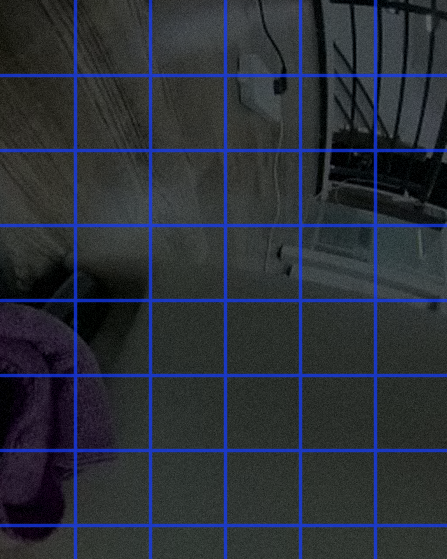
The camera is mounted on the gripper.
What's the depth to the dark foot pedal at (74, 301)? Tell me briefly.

It's roughly 0.142 metres from the lens.

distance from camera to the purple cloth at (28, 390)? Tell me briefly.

0.071 metres or so.

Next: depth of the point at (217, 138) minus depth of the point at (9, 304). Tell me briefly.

Roughly 0.325 metres farther from the camera.

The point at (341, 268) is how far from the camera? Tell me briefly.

Roughly 1.095 metres from the viewpoint.

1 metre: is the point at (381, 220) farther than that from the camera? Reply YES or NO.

YES

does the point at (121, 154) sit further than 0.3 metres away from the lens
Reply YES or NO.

NO

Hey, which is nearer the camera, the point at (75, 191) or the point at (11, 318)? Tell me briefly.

Going with the point at (11, 318).

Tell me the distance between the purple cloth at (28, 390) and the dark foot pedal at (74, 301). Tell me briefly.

~0.079 metres

